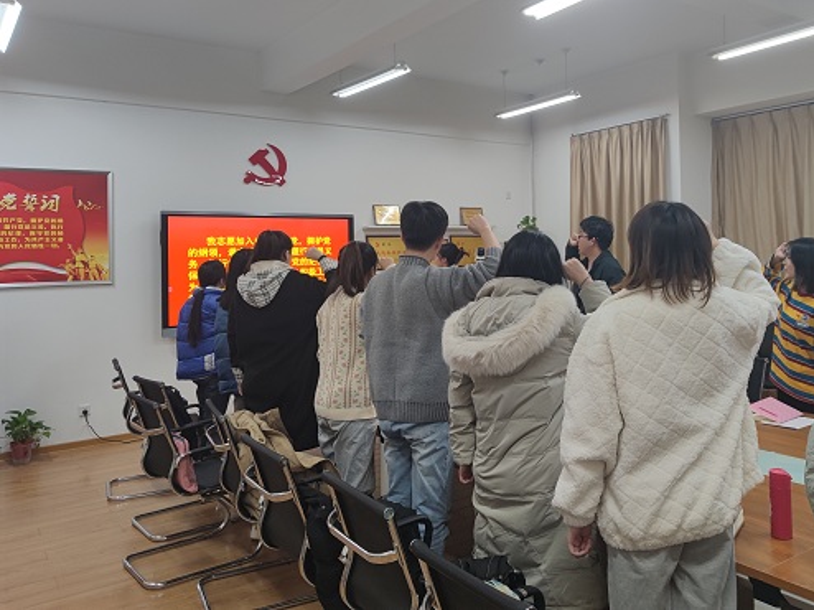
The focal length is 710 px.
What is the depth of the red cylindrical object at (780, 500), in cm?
197.1
